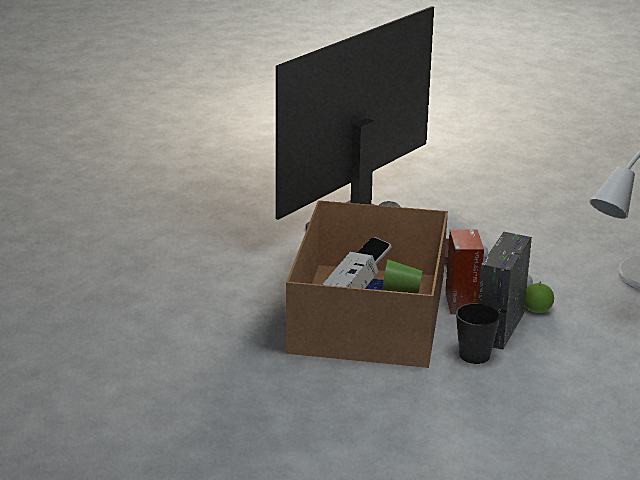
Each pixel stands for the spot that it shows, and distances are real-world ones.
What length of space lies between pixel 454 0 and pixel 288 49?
90.3cm

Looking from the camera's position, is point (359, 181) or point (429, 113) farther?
point (429, 113)

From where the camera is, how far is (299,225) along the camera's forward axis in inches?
125.17

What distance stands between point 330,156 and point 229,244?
13.04 inches

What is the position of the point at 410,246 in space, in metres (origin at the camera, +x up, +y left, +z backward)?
(-0.015, -0.210, -2.924)

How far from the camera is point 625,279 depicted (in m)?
2.925

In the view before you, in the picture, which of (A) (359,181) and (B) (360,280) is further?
(A) (359,181)

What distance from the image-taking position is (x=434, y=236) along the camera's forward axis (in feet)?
9.523

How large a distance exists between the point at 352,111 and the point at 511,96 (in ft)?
3.754

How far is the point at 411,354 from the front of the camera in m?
2.591

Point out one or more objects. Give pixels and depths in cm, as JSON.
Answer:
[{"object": "cup", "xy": [401, 278], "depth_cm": 268.2}]

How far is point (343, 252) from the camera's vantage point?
2960 millimetres

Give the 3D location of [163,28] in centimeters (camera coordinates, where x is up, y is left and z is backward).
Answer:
(77.4, 57.2, -461.0)

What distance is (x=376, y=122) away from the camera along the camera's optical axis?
3125 millimetres

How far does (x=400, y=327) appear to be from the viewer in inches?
101.02

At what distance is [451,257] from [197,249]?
64.9cm

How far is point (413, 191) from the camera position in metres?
3.372

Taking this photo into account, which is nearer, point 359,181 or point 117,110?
point 359,181
